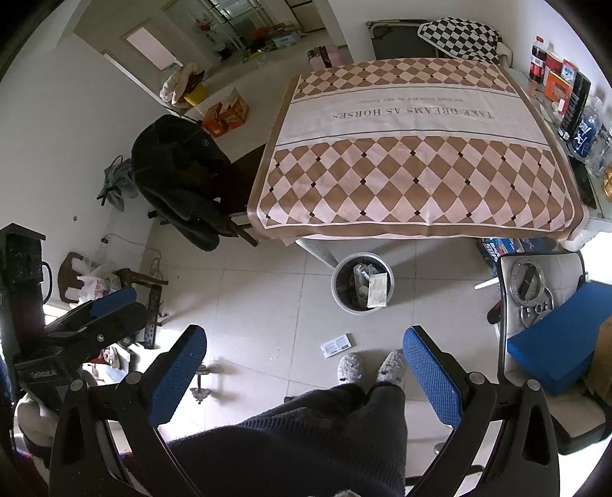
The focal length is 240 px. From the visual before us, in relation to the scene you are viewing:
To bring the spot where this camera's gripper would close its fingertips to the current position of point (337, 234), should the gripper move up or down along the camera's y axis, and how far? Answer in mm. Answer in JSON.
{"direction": "up", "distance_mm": 100}

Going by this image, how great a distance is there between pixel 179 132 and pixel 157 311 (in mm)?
1374

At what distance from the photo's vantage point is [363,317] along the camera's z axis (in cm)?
105.8

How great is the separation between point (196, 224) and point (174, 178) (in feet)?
0.842

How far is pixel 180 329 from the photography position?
1443 mm

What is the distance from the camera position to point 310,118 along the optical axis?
0.640 meters

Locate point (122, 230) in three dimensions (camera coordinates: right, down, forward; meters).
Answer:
(-1.813, -0.290, 1.772)

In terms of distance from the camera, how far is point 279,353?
116.0cm

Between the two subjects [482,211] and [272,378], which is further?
[272,378]

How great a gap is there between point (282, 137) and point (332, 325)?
836mm

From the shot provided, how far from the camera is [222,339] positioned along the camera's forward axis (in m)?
1.303

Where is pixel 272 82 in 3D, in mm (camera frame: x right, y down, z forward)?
(-411, -2055, 2143)

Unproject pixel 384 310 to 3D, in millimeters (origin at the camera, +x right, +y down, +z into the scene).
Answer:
(352, 230, 1041)

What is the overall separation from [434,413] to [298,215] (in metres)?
1.029

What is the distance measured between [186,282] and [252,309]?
638 mm

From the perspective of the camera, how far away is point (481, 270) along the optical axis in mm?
948

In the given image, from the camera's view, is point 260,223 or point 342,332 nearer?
point 260,223

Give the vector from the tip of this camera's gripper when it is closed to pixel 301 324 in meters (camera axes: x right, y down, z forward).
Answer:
(-0.034, 0.281, 1.013)

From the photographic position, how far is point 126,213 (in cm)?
182.9

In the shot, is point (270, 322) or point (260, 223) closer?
point (260, 223)

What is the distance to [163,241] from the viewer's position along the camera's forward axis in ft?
6.077

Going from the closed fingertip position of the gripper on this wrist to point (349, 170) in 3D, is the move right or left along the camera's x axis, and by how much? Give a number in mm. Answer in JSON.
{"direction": "right", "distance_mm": 95}

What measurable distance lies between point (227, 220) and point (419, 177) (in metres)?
0.895

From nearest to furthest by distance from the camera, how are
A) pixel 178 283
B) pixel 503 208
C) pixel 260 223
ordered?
pixel 503 208 → pixel 260 223 → pixel 178 283

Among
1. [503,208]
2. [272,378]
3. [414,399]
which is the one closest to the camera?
[503,208]

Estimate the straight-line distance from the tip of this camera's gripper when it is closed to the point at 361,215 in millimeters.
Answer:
414

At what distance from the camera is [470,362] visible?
0.827 m
